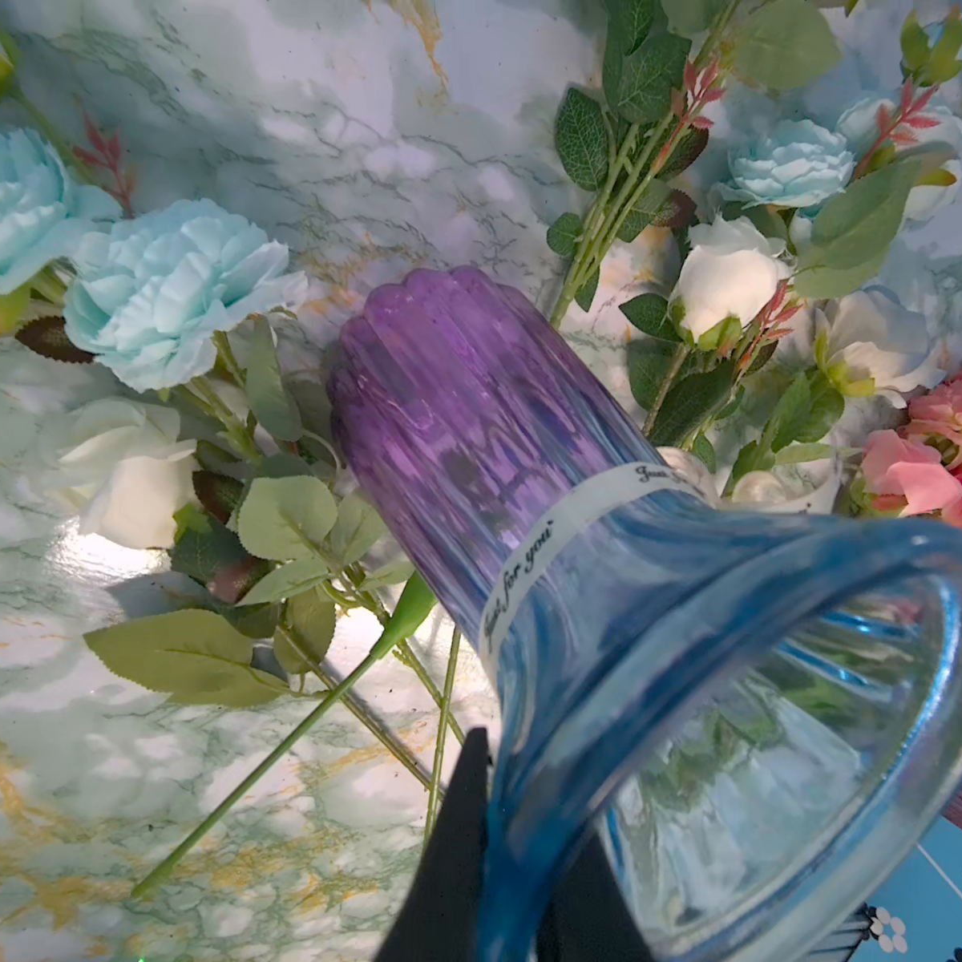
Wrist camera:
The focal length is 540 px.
If the camera may only move in a straight line, which of the blue flower at (185,268) or the pink flower at (907,475) is the longer trip to bump?
the pink flower
To drag a cursor across this photo from the pink flower at (907,475) to the blue flower at (185,268), which way would you move the mouse, left or right?
left
Suppose the pink flower at (907,475) gets flicked horizontally so it crosses the whole picture before leaving. Does it go left or right?
left
To make 'the pink flower at (907,475) is ___ the camera than the blue flower at (185,268)' false, which would you put in the blank, closer to or farther from?
closer to
